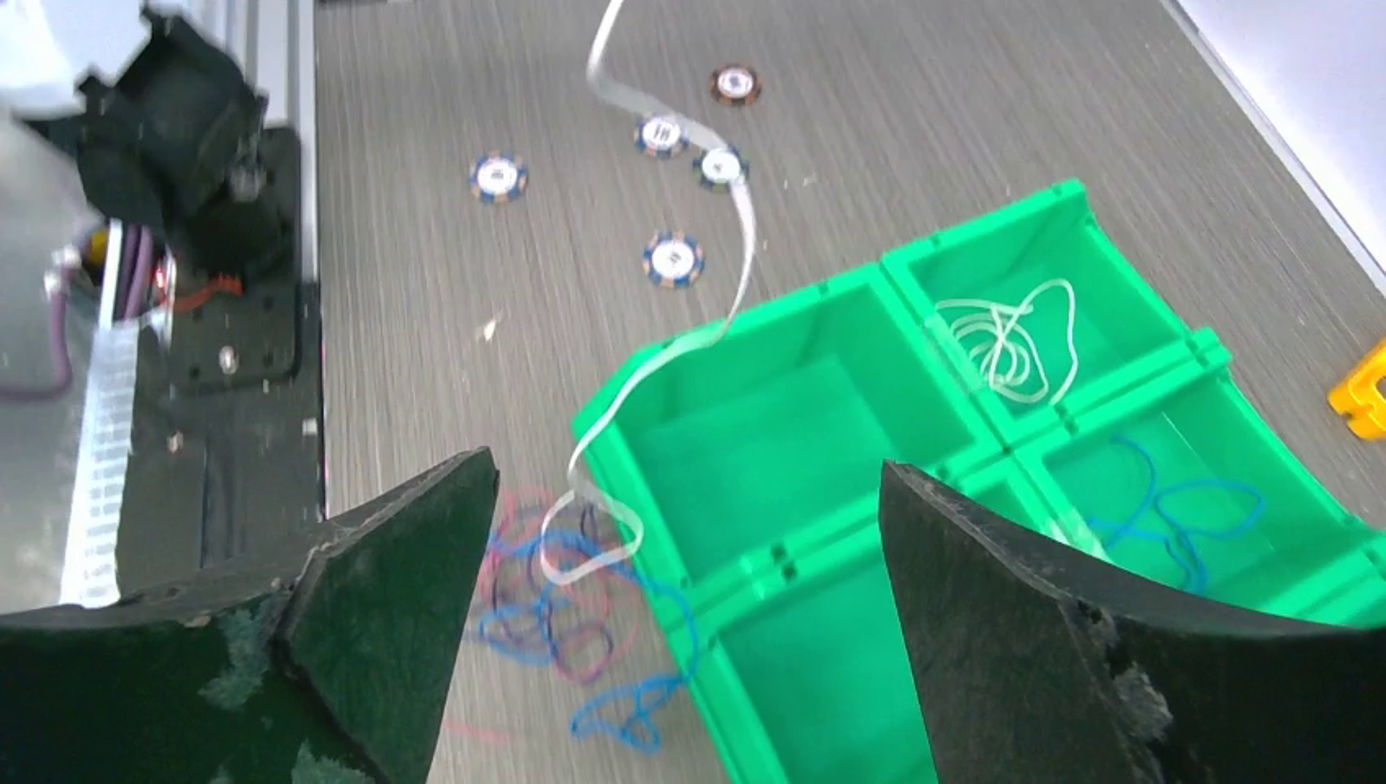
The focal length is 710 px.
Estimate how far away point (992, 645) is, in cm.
9.4
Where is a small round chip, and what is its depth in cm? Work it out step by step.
Location: (670, 252)
Endpoints: (643, 259), (703, 259)
Size in pixels = 703 - 643 = 60 px
True size ~ 4.0 cm
Distance from the camera = focal length * true size / size in pixels = 710 * 4.0 / 60 = 47.3 cm
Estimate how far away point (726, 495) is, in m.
0.40
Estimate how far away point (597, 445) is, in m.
0.37
